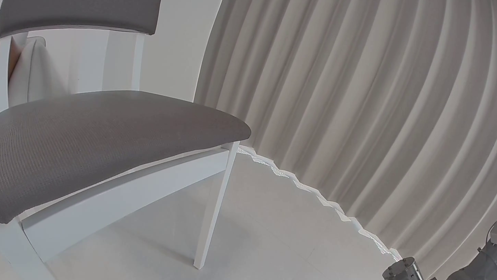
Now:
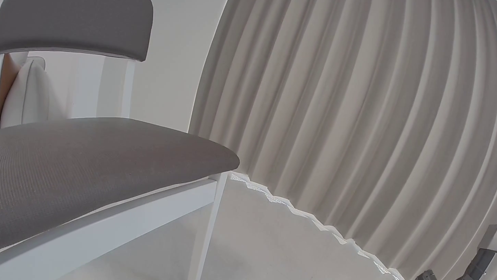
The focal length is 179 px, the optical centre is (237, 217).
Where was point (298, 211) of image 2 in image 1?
[303, 186]
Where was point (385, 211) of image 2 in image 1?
[389, 191]
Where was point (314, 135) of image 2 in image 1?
[322, 111]
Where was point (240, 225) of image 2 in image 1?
[246, 197]
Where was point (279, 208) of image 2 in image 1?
[284, 182]
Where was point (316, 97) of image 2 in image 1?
[325, 73]
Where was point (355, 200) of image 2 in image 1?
[360, 179]
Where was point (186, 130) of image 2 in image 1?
[192, 102]
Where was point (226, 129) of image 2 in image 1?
[233, 102]
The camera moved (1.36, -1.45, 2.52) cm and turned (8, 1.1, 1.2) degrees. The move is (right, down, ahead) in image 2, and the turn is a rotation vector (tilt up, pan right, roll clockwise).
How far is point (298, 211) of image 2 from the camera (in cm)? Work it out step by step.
In image 1: (303, 186)
Lens distortion: small
Corrected for the turn = (303, 186) rotated by (-8, -1.1, -1.2) degrees = (298, 210)
Disparity in y = 210 − 211 = -1 px, too small to triangulate
Depth ≈ 136.8 cm
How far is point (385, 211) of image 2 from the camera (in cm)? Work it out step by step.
In image 1: (389, 191)
Lens distortion: too large to triangulate
Depth ≈ 96.3 cm
